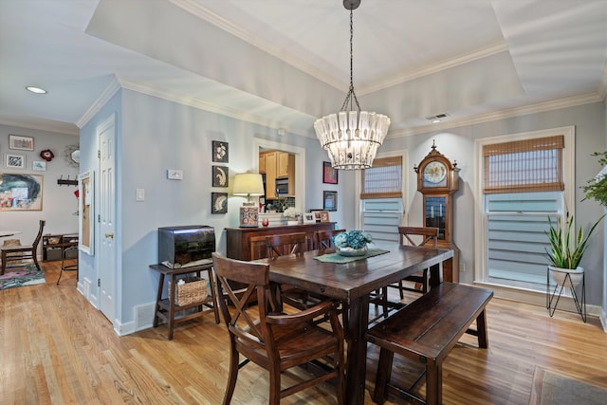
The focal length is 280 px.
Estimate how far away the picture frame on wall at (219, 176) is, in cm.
362.5
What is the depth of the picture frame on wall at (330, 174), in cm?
518.8
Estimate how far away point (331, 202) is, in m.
5.164
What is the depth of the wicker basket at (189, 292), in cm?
289.6
